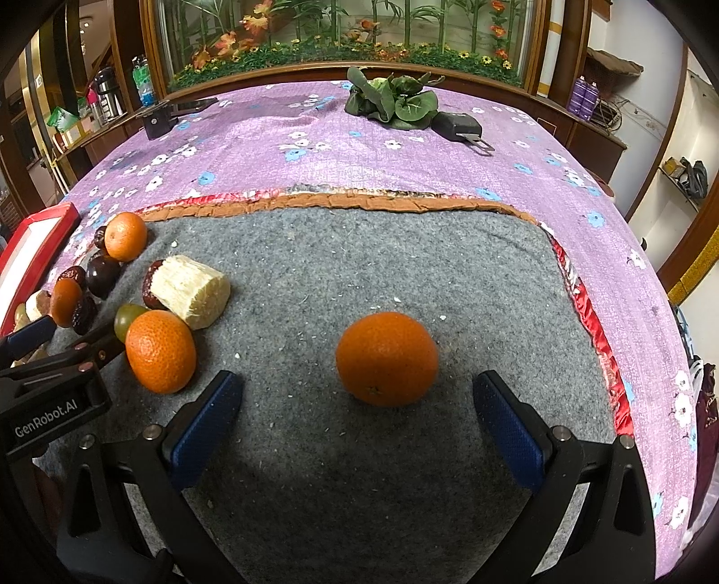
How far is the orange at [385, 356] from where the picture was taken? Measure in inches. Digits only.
3.3
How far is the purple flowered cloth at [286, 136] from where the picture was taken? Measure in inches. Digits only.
10.5
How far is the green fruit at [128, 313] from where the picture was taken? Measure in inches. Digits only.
4.2
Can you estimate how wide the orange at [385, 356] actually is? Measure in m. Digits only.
0.035
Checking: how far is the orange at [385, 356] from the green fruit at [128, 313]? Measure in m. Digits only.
0.128
